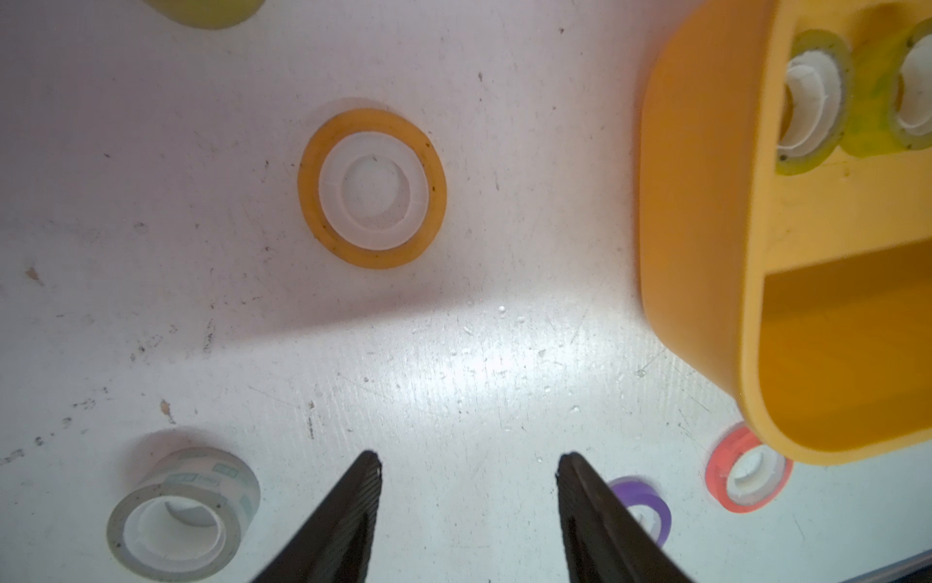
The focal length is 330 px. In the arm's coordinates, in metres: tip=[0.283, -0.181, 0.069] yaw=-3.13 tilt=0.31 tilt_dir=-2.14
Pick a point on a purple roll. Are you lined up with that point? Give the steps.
Purple roll: pixel (636, 492)
Going straight down, the gripper lands at: (444, 376)
Error right in the picture ≈ 0.105 m
Error up in the picture ≈ -0.074 m
Picture right, in the arm's axes = (cos(yaw), sin(yaw)) = (cos(-3.13), sin(-3.13)) = (-1.000, -0.012)
Picture up, in the arm's axes = (-sin(yaw), cos(yaw)) = (0.012, -1.000)
Move = error right × picture right + error up × picture up = 0.105 × (-1.000, -0.012) + (-0.074) × (0.012, -1.000) = (-0.106, 0.073) m
Goal = tip + move = (0.283, -0.181) + (-0.106, 0.073) = (0.177, -0.108) m
Length of the move = √((-0.106)² + 0.073²) = 0.129 m
Lined up (within 0.02 m)? 0.129 ≥ 0.02, so no
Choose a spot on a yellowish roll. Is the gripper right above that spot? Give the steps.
Yellowish roll: pixel (820, 76)
Going straight down, the gripper lands at: (444, 376)
Error right in the picture ≈ 0.156 m
Error up in the picture ≈ 0.120 m
Picture right, in the arm's axes = (cos(yaw), sin(yaw)) = (cos(-3.13), sin(-3.13)) = (-1.000, -0.012)
Picture up, in the arm's axes = (-sin(yaw), cos(yaw)) = (0.012, -1.000)
Move = error right × picture right + error up × picture up = 0.156 × (-1.000, -0.012) + 0.120 × (0.012, -1.000) = (-0.155, -0.122) m
Goal = tip + move = (0.283, -0.181) + (-0.155, -0.122) = (0.128, -0.303) m
Length of the move = √((-0.155)² + (-0.122)²) = 0.197 m
Lined up (within 0.02 m)? 0.197 ≥ 0.02, so no
